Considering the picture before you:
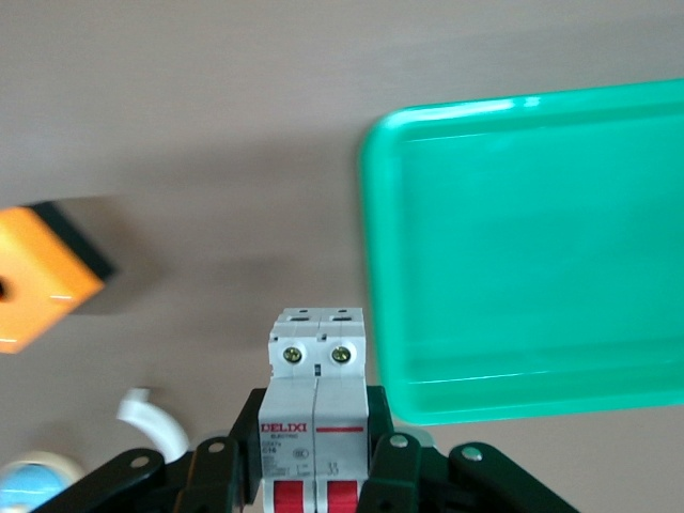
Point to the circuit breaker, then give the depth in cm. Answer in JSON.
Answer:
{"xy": [317, 391], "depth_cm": 14.4}

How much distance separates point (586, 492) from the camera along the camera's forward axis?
42.2 cm

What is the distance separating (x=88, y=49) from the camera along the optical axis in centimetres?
29.2

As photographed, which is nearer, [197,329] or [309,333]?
[309,333]

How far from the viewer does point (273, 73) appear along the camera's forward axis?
298 mm

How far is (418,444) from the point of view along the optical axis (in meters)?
0.12

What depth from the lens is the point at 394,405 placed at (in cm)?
35.6

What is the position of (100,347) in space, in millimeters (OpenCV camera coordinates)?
(-217, 80, 366)

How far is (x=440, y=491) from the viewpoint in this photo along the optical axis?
0.10 metres

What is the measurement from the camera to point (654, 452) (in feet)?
1.33

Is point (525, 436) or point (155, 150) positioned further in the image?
point (525, 436)

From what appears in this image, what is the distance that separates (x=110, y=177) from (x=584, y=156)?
36.8 centimetres

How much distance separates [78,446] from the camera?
1.311 feet

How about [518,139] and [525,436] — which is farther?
[525,436]

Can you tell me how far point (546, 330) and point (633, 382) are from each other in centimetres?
8.8

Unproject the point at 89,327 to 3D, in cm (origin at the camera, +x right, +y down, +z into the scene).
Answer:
(-22.4, 6.1, 36.0)

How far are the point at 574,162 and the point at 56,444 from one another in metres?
0.53

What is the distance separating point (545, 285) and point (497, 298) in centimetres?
4.2
